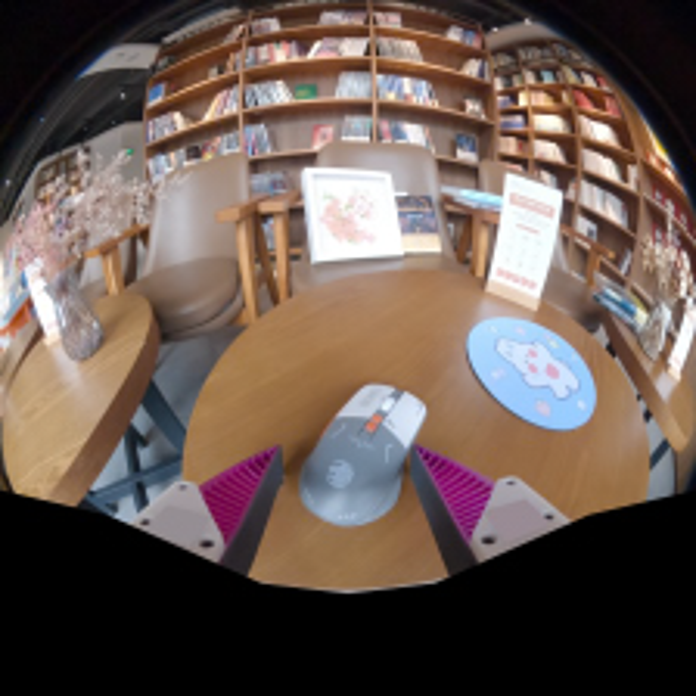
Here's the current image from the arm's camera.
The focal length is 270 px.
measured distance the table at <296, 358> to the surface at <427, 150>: 38.2 inches
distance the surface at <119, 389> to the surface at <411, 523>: 13.4 inches
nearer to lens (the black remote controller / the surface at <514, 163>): can't see any black remote controller
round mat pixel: <532, 374>
